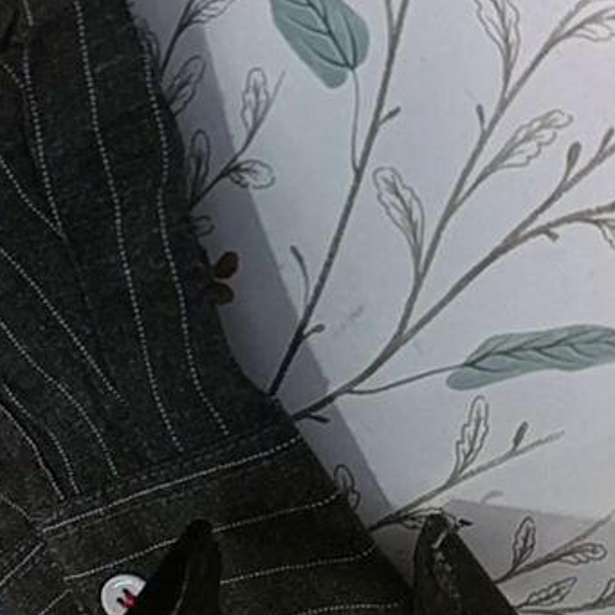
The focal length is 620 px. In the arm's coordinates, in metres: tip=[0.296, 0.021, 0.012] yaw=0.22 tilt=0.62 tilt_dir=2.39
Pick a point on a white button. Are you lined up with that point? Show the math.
White button: pixel (118, 585)
Spot straight below the gripper: (318, 542)
Error right in the picture ≈ -0.040 m
Error up in the picture ≈ -0.016 m
Picture right, in the arm's axes = (cos(yaw), sin(yaw)) = (cos(0.22), sin(0.22)) = (0.976, 0.218)
Picture up, in the arm's axes = (-sin(yaw), cos(yaw)) = (-0.218, 0.976)
Move = error right · picture right + error up · picture up = -0.040 · (0.976, 0.218) + (-0.016) · (-0.218, 0.976) = (-0.036, -0.024) m
Goal = tip + move = (0.296, 0.021) + (-0.036, -0.024) = (0.260, -0.003) m
Distance to move = √((-0.036)² + (-0.024)²) = 0.043 m
Lined up (within 0.02 m)? 0.043 ≥ 0.02, so no
